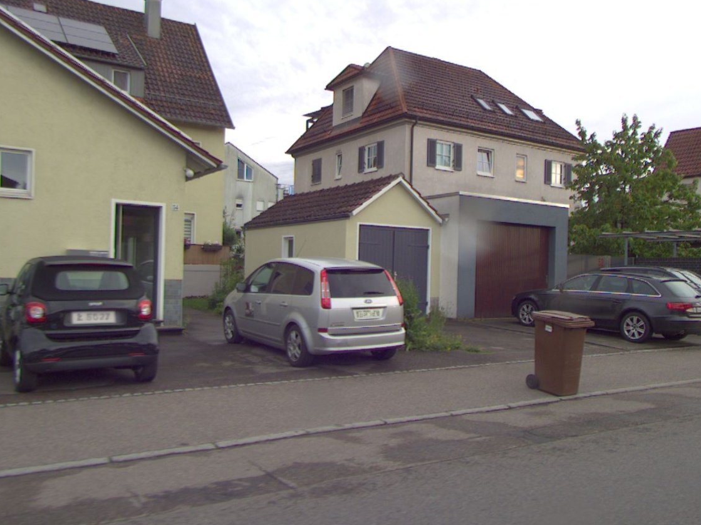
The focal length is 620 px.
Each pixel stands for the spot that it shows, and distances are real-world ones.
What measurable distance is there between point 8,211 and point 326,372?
6.85m

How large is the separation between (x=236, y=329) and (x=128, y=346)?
370cm

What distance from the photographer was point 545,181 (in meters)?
30.4

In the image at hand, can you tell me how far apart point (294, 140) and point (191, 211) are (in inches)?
412

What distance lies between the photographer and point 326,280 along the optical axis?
9.00 metres

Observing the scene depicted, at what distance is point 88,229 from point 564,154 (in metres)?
25.3

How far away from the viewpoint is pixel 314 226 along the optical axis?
16279mm

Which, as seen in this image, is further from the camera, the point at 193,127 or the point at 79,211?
the point at 193,127

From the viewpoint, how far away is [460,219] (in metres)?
16.5

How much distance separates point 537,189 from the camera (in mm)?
30062

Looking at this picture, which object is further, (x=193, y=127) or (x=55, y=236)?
(x=193, y=127)

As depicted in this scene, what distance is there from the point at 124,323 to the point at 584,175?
22.1 metres

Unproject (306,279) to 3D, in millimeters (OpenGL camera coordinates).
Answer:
(-640, -236, -8800)

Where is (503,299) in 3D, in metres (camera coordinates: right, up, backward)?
(4.36, -1.02, -17.82)

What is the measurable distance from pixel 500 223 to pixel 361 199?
4783 millimetres

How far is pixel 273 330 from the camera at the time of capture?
981 centimetres

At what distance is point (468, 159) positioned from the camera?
2760 centimetres

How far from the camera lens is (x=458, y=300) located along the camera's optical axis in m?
16.6

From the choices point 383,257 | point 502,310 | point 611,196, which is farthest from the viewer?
point 611,196

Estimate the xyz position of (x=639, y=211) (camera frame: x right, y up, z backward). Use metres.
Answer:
(11.23, 1.89, -24.36)

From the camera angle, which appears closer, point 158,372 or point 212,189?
point 158,372

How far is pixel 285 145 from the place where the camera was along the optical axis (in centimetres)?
3358

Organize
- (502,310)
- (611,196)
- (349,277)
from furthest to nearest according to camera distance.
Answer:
(611,196)
(502,310)
(349,277)
